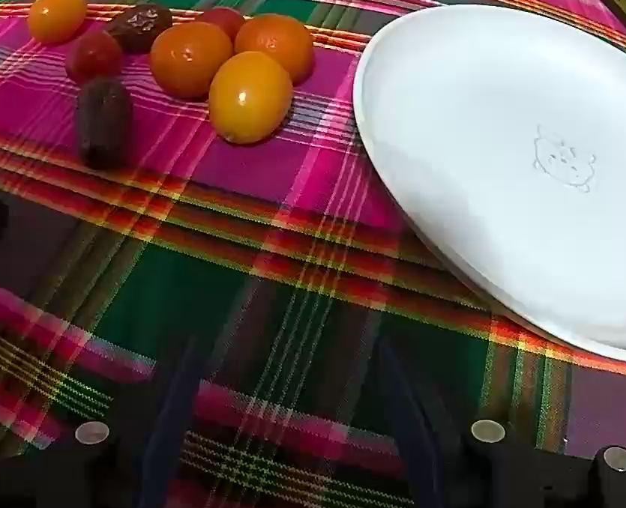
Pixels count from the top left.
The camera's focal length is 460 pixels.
**Estimate depth: the surface at (x=286, y=222). Measure in centimeters.**
Approx. 15.6 cm.

**Estimate the real-world distance between the surface at (x=140, y=469) and the surface at (x=324, y=291). Measure in centimeters.**
Approx. 8.4 cm.

**What's the z-distance of the surface at (x=140, y=469) from the camera? Measure in centimeters.**
Approx. 6.8 cm.

**From this vantage point, how far off is the surface at (x=123, y=119)? Measure in centimeters.**
Approx. 15.8 cm.

